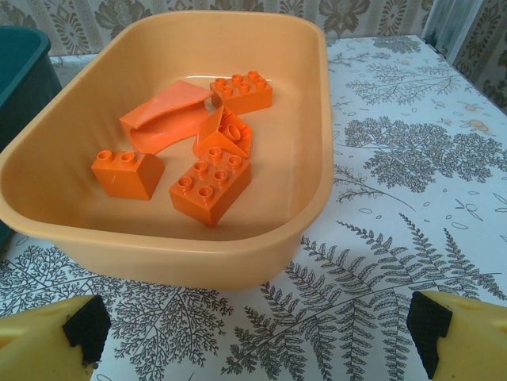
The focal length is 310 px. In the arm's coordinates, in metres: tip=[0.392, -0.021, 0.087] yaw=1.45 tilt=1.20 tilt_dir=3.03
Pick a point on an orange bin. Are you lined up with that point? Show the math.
Orange bin: at (183, 254)
Going straight down, the gripper lands at: (261, 371)
Offset right in the picture ~ -0.029 m
Offset up in the picture ~ 0.027 m
Picture right, in the arm's axes = (cos(yaw), sin(yaw)) = (cos(1.45), sin(1.45)) = (0.121, 0.993)
Picture up, in the arm's axes = (-sin(yaw), cos(yaw)) = (-0.993, 0.121)
Move = offset right * picture right + offset up * picture up = -0.029 * (0.121, 0.993) + 0.027 * (-0.993, 0.121) = (-0.030, -0.026) m
Target = tip + move = (0.392, -0.021) + (-0.030, -0.026) = (0.362, -0.047) m
Length of the move = sqrt((-0.030)**2 + (-0.026)**2) = 0.040 m
Lined up (within 0.02 m)? 0.040 >= 0.02, so no
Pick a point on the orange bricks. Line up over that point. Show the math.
Orange bricks: at (210, 190)
Going straight down, the gripper lands at: (261, 371)
Offset right in the picture ~ -0.029 m
Offset up in the picture ~ 0.092 m
Picture right, in the arm's axes = (cos(yaw), sin(yaw)) = (cos(1.45), sin(1.45)) = (0.121, 0.993)
Picture up, in the arm's axes = (-sin(yaw), cos(yaw)) = (-0.993, 0.121)
Move = offset right * picture right + offset up * picture up = -0.029 * (0.121, 0.993) + 0.092 * (-0.993, 0.121) = (-0.095, -0.018) m
Target = tip + move = (0.392, -0.021) + (-0.095, -0.018) = (0.297, -0.039) m
Length of the move = sqrt((-0.095)**2 + (-0.018)**2) = 0.097 m
Lined up before moving (within 0.02 m)? 0.097 >= 0.02, so no
